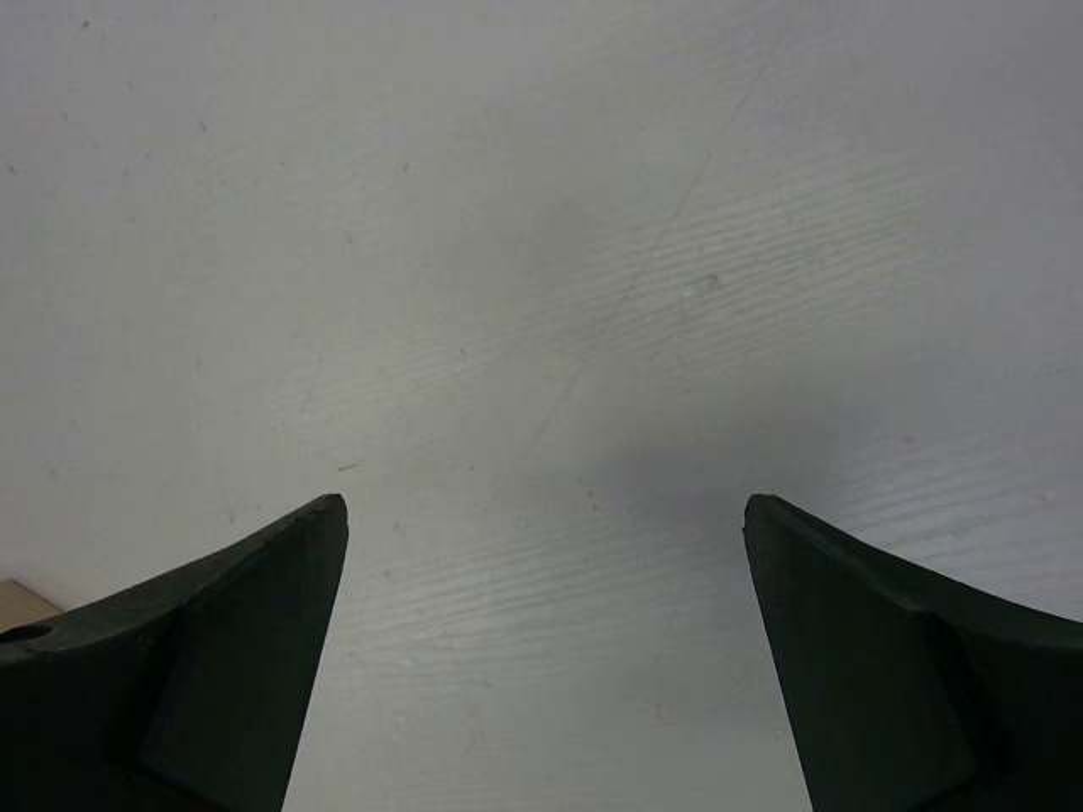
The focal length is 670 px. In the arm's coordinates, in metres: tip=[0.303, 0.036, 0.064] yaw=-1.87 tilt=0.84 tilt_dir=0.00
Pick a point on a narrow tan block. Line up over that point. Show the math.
Narrow tan block: pixel (24, 608)
Where the gripper would land: (623, 453)
Offset right in the image ≈ -0.277 m
Offset up in the image ≈ -0.085 m
Image right, in the arm's axes = (cos(yaw), sin(yaw)) = (cos(-1.87), sin(-1.87)) = (-0.295, -0.956)
Image up, in the arm's axes = (-sin(yaw), cos(yaw)) = (0.956, -0.295)
Move = offset right * image right + offset up * image up = -0.277 * (-0.295, -0.956) + (-0.085) * (0.956, -0.295) = (0.000, 0.290) m
Goal = tip + move = (0.303, 0.036) + (0.000, 0.290) = (0.303, 0.326) m
Distance to move = sqrt(0.000^2 + 0.290^2) = 0.290 m
Already lined up (within 0.02 m)? 0.290 >= 0.02, so no
